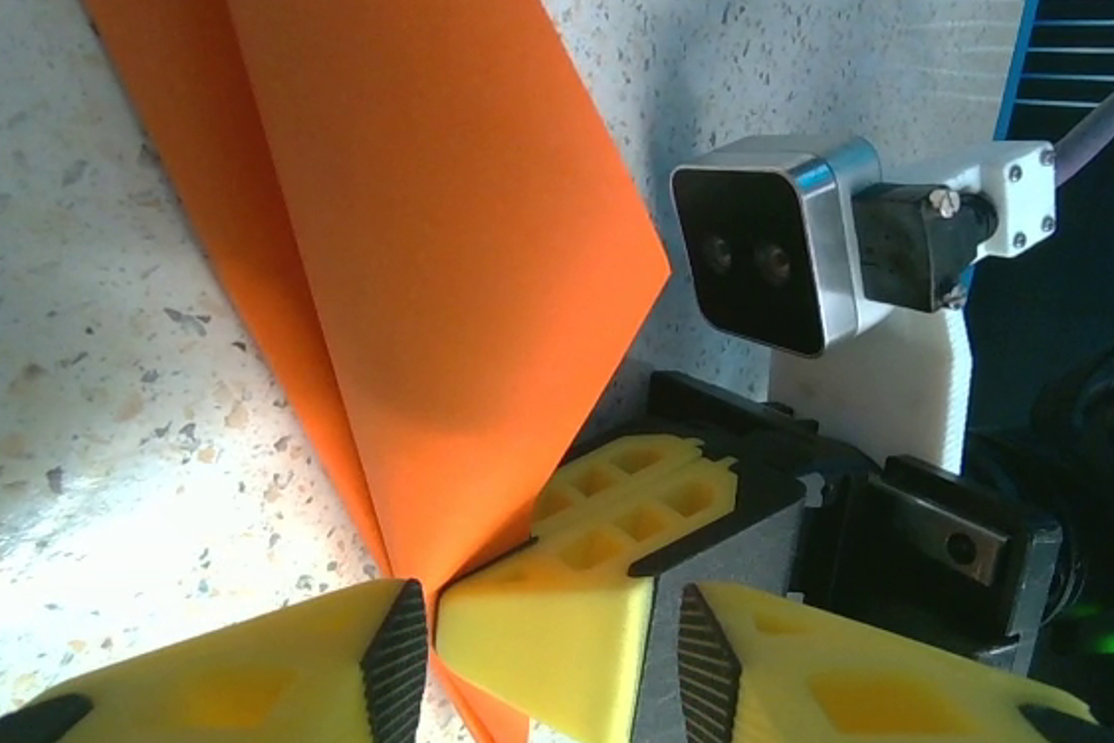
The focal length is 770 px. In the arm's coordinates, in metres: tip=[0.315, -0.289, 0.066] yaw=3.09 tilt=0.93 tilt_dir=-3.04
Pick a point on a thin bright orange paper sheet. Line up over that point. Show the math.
Thin bright orange paper sheet: pixel (367, 109)
Going straight down, the gripper lands at: (281, 474)
Error right in the image ≈ 0.009 m
Error up in the image ≈ 0.058 m
Image right, in the arm's axes = (cos(yaw), sin(yaw)) = (cos(3.09), sin(3.09)) = (-0.999, 0.052)
Image up, in the arm's axes = (-sin(yaw), cos(yaw)) = (-0.052, -0.999)
Move = error right × image right + error up × image up = 0.009 × (-0.999, 0.052) + 0.058 × (-0.052, -0.999) = (-0.012, -0.057) m
Target = tip + move = (0.315, -0.289) + (-0.012, -0.057) = (0.303, -0.346) m
Distance to move = √((-0.012)² + (-0.057)²) = 0.058 m
Lined up before moving (within 0.02 m)? 0.058 ≥ 0.02, so no
